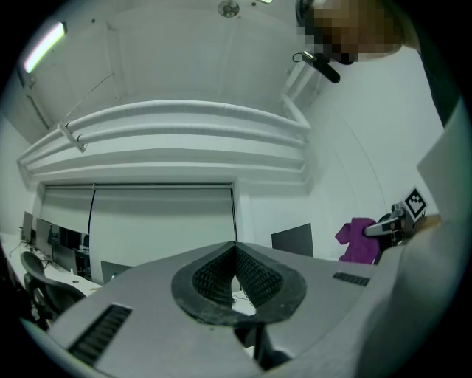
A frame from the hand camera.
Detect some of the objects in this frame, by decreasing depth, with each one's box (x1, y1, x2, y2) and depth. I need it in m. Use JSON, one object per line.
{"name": "white pipe", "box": [281, 93, 310, 128], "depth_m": 0.990}
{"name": "black computer monitor", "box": [271, 224, 313, 257], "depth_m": 0.864}
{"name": "white pipe", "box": [22, 123, 305, 165], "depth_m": 0.724}
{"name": "white pipe", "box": [18, 100, 310, 162], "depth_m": 0.534}

